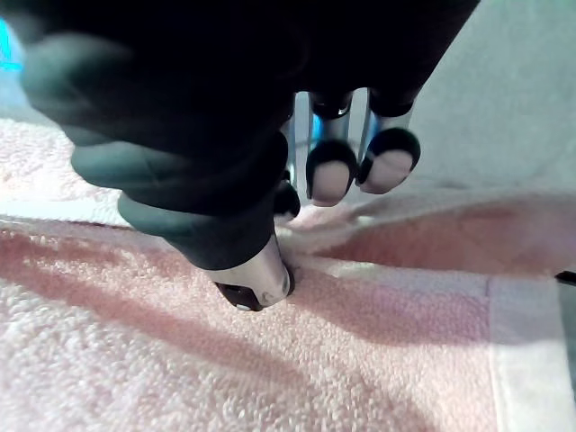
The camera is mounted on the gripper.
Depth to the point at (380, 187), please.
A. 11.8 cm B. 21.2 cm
A
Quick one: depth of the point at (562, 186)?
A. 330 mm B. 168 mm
B
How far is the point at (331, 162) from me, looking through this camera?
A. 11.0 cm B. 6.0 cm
A
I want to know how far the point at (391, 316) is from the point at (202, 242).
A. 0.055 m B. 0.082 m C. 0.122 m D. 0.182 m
B
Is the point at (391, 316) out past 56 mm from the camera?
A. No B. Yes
B
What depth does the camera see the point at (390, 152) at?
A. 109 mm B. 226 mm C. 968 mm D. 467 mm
A
